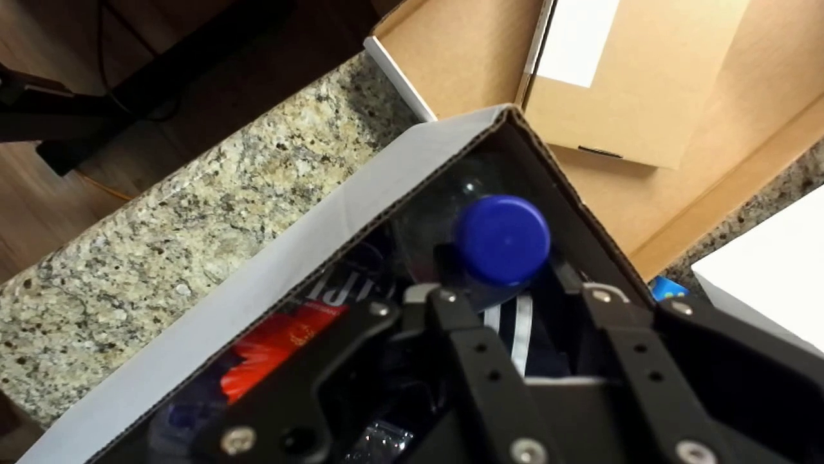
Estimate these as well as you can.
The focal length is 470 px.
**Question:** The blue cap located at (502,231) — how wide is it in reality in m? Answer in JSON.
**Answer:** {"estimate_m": 0.03}

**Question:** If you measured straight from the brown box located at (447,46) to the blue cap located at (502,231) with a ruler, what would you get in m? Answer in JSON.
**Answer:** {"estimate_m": 0.30}

